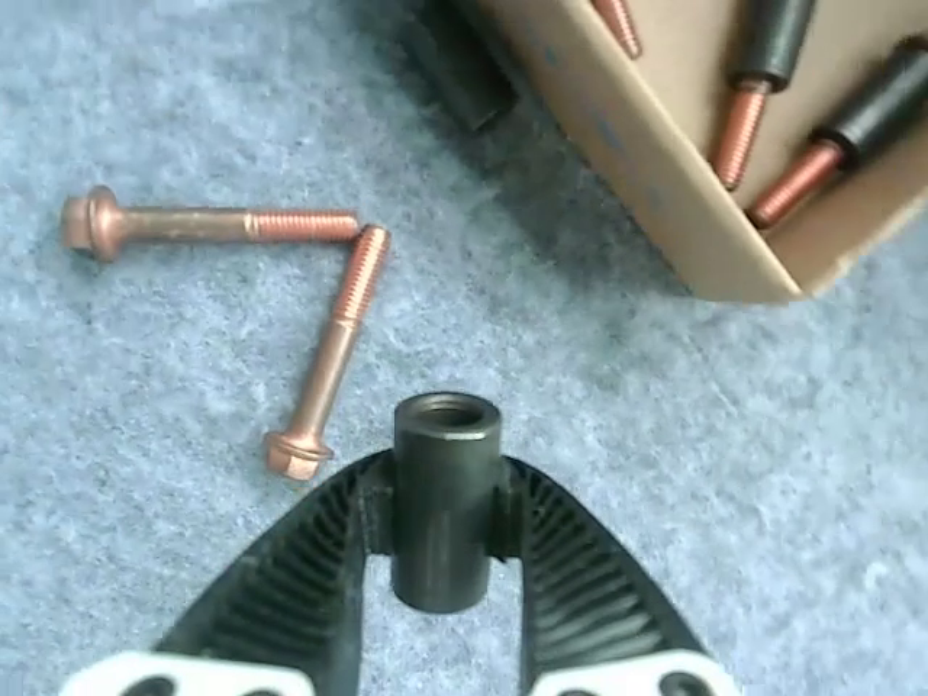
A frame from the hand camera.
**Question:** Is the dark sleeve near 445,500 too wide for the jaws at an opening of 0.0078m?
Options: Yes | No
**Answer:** Yes

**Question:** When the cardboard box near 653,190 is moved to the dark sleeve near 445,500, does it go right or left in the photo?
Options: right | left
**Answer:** left

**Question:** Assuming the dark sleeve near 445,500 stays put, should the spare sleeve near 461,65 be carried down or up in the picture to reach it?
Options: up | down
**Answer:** down

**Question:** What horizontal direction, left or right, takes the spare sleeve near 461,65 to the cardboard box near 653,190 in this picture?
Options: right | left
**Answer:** right

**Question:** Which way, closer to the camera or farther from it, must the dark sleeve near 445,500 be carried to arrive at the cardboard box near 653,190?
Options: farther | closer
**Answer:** farther

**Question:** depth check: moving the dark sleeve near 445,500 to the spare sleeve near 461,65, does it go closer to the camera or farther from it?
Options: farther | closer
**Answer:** farther

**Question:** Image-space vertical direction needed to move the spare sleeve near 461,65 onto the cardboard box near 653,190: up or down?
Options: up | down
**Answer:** down

